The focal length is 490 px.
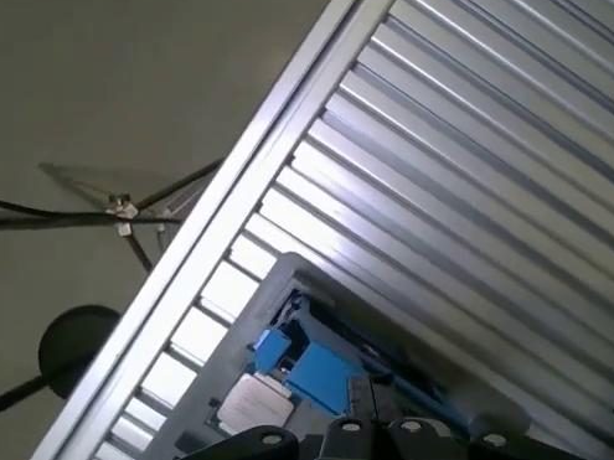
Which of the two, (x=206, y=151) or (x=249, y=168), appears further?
(x=206, y=151)

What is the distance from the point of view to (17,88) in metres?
1.20

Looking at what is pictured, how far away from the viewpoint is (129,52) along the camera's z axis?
3.884 ft

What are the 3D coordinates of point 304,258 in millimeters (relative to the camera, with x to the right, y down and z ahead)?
(-1, 20, 347)

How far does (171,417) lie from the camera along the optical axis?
0.35 meters

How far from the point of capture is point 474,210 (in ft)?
1.13

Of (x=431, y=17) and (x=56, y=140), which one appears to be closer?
(x=431, y=17)

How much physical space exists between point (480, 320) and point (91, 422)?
28.9cm

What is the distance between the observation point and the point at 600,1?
0.34m

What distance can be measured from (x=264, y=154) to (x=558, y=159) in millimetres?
208

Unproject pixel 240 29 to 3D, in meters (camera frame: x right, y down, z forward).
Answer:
(-0.155, -0.469, 1.168)

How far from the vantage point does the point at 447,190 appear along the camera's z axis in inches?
13.58

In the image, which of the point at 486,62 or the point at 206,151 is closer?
the point at 486,62

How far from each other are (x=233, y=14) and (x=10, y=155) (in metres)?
0.63

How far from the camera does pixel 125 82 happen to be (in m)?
1.18

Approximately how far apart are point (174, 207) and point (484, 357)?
0.90 m

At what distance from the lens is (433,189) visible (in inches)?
13.60

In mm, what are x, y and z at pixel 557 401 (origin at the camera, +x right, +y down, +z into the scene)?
(181, 124, 341)

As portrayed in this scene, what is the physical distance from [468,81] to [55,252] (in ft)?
3.69

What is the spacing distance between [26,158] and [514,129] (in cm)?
118.1

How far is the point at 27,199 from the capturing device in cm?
119.6
